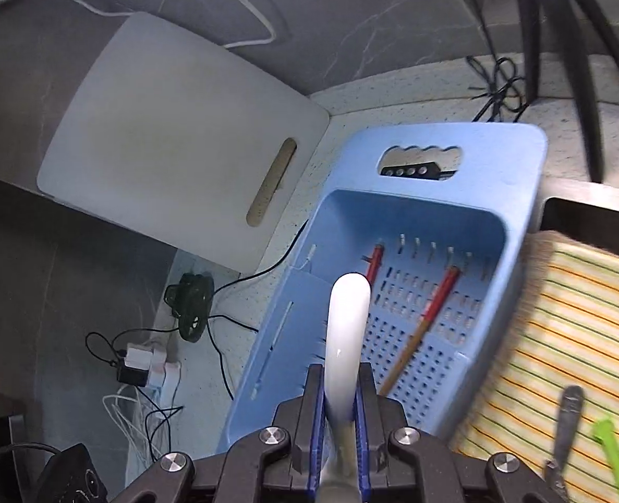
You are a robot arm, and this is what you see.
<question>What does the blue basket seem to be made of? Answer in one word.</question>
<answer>Plastic</answer>
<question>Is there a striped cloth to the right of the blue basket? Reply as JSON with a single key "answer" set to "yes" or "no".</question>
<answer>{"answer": "yes"}</answer>
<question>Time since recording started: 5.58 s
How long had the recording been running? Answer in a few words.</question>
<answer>5.58 seconds</answer>
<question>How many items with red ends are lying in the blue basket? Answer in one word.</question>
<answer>Two</answer>
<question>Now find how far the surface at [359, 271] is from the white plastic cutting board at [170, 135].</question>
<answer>~11.8 inches</answer>
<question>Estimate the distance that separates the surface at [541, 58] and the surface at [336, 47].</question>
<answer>~9.2 inches</answer>
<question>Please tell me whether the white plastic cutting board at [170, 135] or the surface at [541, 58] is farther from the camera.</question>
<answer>the white plastic cutting board at [170, 135]</answer>
